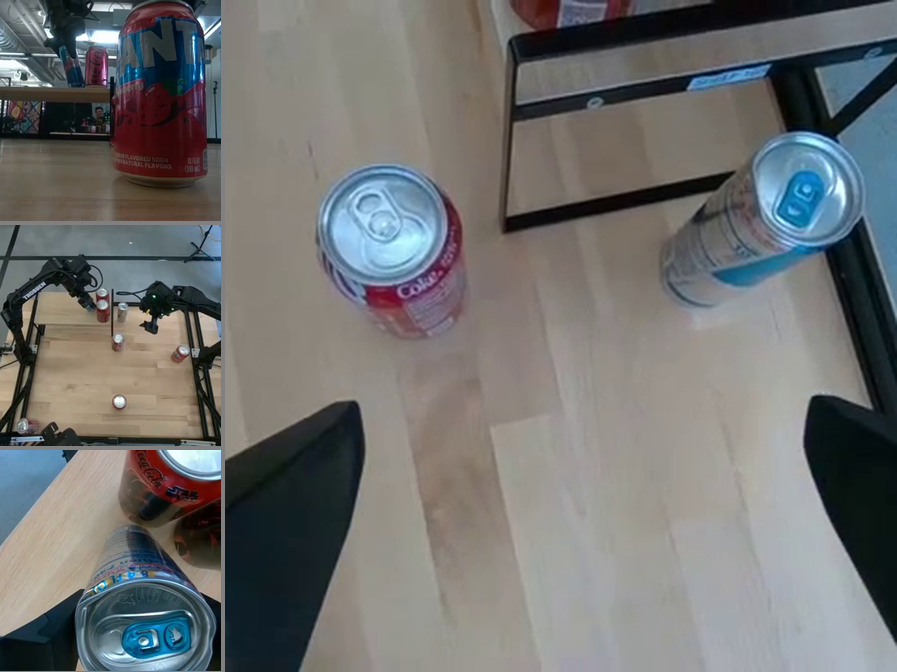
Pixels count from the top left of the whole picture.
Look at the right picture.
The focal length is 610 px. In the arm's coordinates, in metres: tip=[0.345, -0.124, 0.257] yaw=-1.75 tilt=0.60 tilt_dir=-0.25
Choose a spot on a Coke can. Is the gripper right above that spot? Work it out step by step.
Coke can: at (390, 251)
Going straight down, the gripper lands at: (525, 472)
Gap right in the image ≈ -0.063 m
Gap up in the image ≈ 0.088 m
Image right, in the arm's axes = (cos(yaw), sin(yaw)) = (cos(-1.75), sin(-1.75)) = (-0.178, -0.984)
Image up, in the arm's axes = (-sin(yaw), cos(yaw)) = (0.984, -0.178)
Move = gap right × image right + gap up × image up = -0.063 × (-0.178, -0.984) + 0.088 × (0.984, -0.178) = (0.098, 0.046) m
Goal = tip + move = (0.345, -0.124) + (0.098, 0.046) = (0.443, -0.078) m
Length of the move = √(0.098² + 0.046²) = 0.108 m
Lined up (within 0.02 m)? 0.108 ≥ 0.02, so no
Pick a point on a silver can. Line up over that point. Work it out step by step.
Silver can: at (763, 221)
Going straight down, the gripper lands at: (525, 472)
Gap right in the image ≈ 0.096 m
Gap up in the image ≈ 0.103 m
Image right, in the arm's axes = (cos(yaw), sin(yaw)) = (cos(-1.75), sin(-1.75)) = (-0.178, -0.984)
Image up, in the arm's axes = (-sin(yaw), cos(yaw)) = (0.984, -0.178)
Move = gap right × image right + gap up × image up = 0.096 × (-0.178, -0.984) + 0.103 × (0.984, -0.178) = (0.084, -0.113) m
Goal = tip + move = (0.345, -0.124) + (0.084, -0.113) = (0.429, -0.237) m
Length of the move = √(0.084² + (-0.113)²) = 0.141 m
Lined up before the move (within 0.02 m)? 0.141 ≥ 0.02, so no
